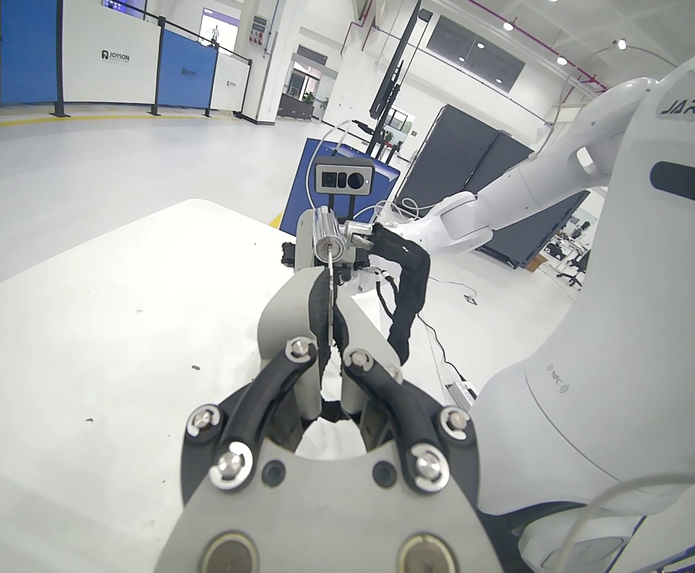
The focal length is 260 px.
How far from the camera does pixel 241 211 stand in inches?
85.51

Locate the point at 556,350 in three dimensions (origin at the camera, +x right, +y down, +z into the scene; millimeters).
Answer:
(278, 74, 308)

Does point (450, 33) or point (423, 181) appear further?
point (450, 33)

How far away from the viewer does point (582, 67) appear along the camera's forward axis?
13.411 ft

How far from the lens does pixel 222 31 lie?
434.4 cm

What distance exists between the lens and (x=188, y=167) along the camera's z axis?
250.8cm

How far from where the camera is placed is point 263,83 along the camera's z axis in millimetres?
4715

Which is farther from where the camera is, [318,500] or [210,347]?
[210,347]

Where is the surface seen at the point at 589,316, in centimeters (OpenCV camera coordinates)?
(28.8, 2.9, 27.4)

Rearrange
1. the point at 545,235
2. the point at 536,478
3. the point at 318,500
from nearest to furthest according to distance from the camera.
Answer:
1. the point at 318,500
2. the point at 536,478
3. the point at 545,235

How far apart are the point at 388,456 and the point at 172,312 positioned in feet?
1.429

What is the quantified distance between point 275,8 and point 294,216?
5.310 meters

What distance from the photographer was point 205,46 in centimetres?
371.1

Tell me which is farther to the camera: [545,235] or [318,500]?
[545,235]

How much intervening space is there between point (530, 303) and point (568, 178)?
359.2 centimetres

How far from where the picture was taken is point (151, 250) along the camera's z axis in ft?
1.639

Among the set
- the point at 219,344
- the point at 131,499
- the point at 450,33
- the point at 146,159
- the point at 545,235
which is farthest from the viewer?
the point at 450,33

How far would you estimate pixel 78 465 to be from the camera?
0.730 ft

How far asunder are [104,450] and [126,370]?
9.6 centimetres

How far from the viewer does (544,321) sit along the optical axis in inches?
114.29

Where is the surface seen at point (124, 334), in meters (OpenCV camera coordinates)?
(-0.288, 0.061, 0.348)

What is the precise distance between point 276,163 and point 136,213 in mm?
2576

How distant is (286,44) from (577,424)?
6.418m
